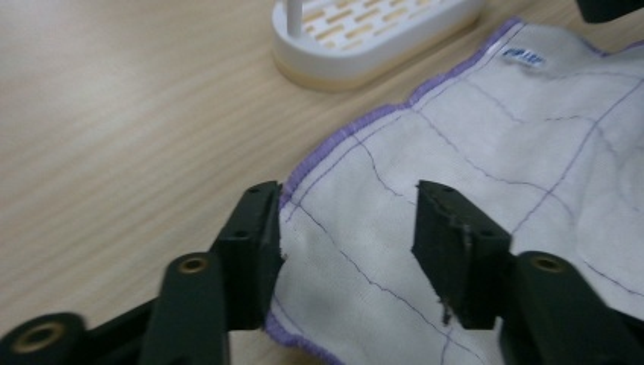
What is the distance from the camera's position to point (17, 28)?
0.654ft

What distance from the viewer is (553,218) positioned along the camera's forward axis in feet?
0.503

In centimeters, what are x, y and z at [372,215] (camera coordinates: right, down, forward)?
(2.3, 1.5, 14.9)

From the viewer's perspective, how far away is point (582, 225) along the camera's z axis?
15.2 cm

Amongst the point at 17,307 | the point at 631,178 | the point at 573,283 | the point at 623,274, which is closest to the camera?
the point at 573,283

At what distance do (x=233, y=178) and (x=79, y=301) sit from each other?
0.245 ft

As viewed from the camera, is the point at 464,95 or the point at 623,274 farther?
the point at 464,95

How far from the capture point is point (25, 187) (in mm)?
145

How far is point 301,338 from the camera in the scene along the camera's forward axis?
0.121m

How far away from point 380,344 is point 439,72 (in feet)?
0.520

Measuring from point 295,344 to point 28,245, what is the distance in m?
0.114

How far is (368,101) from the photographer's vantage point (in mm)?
185

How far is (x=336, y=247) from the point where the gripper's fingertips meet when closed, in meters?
0.033

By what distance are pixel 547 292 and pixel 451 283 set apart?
0.023 meters

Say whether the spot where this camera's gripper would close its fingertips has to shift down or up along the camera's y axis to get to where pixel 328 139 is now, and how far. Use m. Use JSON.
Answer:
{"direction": "up", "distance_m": 0.029}

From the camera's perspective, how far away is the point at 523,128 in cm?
18.2

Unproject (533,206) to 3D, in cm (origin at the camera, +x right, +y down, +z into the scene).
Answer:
(10.1, 1.1, 15.6)

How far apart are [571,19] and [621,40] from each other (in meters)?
0.035

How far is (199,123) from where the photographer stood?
16.9 centimetres

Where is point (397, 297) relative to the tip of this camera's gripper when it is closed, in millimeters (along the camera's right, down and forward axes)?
(20, 38, 17)

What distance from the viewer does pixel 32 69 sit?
18.2cm

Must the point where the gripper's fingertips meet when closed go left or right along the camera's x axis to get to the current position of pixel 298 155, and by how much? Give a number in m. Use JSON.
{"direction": "left", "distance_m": 0.021}

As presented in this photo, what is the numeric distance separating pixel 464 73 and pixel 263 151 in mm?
133

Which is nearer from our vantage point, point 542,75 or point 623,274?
point 623,274

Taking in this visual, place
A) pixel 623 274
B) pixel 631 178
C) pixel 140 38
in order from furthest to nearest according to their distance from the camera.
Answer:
pixel 140 38
pixel 631 178
pixel 623 274

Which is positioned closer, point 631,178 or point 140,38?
point 631,178

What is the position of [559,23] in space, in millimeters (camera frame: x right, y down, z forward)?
(172, -115, 237)
